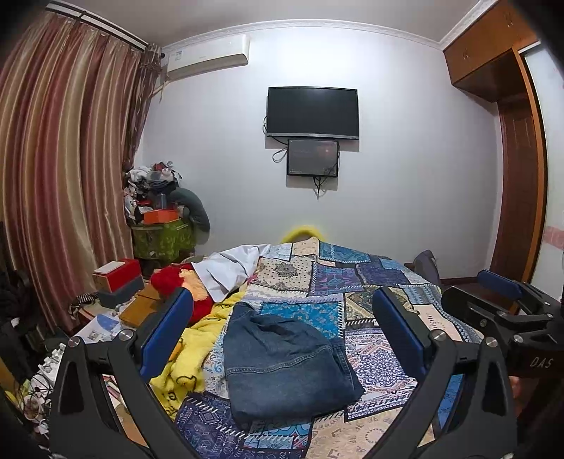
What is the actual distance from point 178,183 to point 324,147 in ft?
4.208

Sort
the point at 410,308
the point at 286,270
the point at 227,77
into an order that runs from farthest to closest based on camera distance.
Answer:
1. the point at 227,77
2. the point at 286,270
3. the point at 410,308

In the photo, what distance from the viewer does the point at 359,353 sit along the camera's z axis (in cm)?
45.0

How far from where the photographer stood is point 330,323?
1.929ft

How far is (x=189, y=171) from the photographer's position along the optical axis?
1.849 m

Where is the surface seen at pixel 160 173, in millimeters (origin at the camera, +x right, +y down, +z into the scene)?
(-1051, -462, 1613)

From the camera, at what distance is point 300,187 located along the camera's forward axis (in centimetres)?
176.8

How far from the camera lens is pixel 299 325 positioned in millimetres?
451

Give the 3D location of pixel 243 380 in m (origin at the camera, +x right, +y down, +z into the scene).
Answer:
(-0.075, 0.295, 0.340)

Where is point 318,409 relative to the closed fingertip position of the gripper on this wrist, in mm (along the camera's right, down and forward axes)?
(65, 286, 150)

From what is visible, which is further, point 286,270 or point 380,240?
point 380,240

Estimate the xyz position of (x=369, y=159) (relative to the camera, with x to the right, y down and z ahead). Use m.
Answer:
(0.720, -0.570, 1.639)

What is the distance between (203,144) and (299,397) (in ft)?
6.481

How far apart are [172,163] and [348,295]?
1.873 meters

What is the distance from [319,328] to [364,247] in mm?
1365

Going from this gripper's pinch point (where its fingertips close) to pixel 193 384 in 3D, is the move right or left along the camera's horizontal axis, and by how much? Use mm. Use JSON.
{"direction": "left", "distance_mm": 177}

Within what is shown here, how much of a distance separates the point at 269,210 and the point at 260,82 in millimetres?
1162

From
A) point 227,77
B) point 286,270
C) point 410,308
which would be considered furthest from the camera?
point 227,77

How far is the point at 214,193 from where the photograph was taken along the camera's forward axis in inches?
73.42

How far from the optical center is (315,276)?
2.920ft

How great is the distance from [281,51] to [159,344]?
7.220ft

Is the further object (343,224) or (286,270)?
(343,224)

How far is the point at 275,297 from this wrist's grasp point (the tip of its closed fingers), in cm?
65.5

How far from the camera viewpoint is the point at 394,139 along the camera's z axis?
5.143 feet

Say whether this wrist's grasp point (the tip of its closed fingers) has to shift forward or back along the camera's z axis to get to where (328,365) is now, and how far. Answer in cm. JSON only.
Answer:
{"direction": "forward", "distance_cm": 21.5}

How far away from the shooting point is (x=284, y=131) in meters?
1.622

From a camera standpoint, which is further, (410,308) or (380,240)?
(380,240)
